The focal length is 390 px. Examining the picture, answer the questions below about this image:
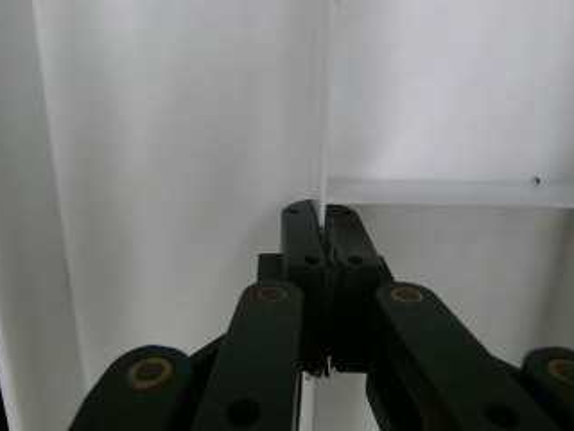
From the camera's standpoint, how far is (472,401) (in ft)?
0.164

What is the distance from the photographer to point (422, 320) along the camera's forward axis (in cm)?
6.8

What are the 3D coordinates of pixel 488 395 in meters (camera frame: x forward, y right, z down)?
(0.051, 0.026, 0.024)

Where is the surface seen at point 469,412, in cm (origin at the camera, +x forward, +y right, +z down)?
(4.8, 2.3, 2.4)

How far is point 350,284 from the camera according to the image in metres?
0.082

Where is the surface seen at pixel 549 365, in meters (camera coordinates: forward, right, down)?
(0.058, 0.039, 0.022)

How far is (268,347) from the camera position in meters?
0.060

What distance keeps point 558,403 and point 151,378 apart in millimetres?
56

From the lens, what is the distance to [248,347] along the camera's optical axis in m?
0.060

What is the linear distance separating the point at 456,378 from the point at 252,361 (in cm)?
2.9

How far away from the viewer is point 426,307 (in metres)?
0.071

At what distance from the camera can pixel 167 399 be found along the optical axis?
52mm

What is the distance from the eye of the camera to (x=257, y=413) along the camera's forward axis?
0.163 feet

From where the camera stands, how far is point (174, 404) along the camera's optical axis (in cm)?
5.1

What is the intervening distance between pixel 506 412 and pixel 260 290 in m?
0.044
